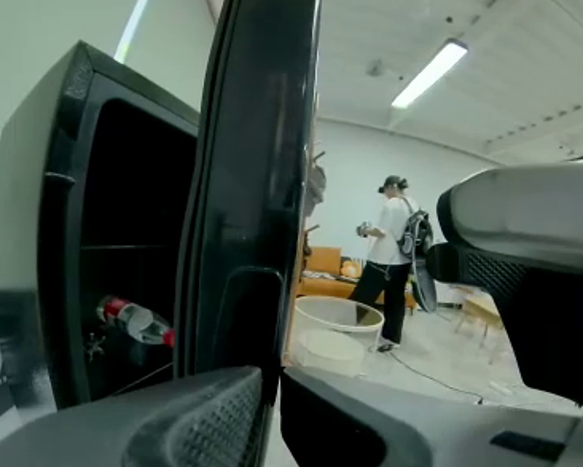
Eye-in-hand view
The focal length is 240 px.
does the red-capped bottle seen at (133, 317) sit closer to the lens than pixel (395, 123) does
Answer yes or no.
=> yes
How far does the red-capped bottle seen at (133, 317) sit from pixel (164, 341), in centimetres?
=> 8.7 centimetres
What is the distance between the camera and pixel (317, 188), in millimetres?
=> 1219 millimetres
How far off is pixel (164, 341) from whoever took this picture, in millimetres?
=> 376 millimetres
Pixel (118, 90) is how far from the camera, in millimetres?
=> 161 millimetres
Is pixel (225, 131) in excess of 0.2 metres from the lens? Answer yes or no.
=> no
